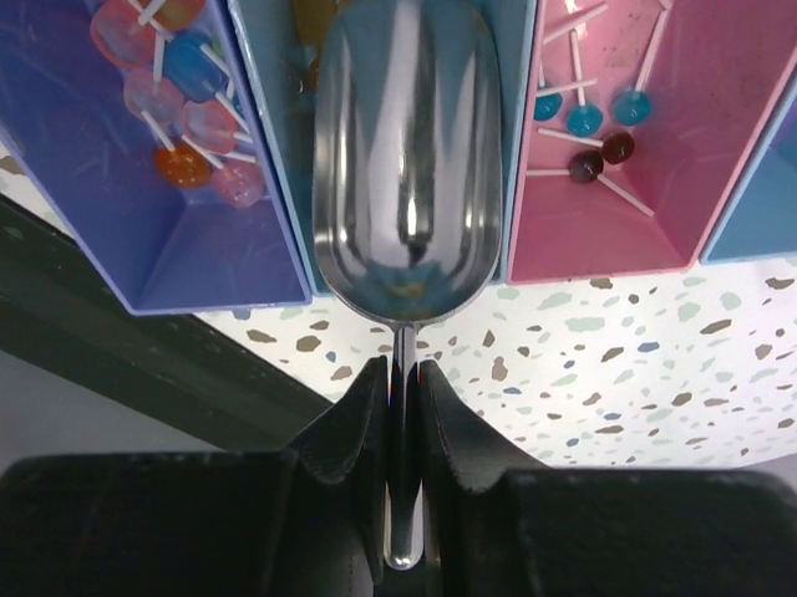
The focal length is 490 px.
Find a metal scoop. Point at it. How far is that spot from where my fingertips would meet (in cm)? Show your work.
Where the fingertips would meet: at (403, 365), depth ≈ 14.9 cm
Metal scoop: at (407, 212), depth ≈ 12.9 cm
Ahead = object depth - fingertip depth = 12.9 - 14.9 = -2.0 cm
Right of the fingertips ≈ 0.1 cm
Down from the fingertips ≈ -4.3 cm
Distance = √(ahead² + right² + down²) = √((-2.0)² + 0.1² + (-4.3)²) = 4.7 cm
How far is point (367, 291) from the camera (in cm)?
13.4
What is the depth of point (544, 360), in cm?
35.5
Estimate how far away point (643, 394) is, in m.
0.401
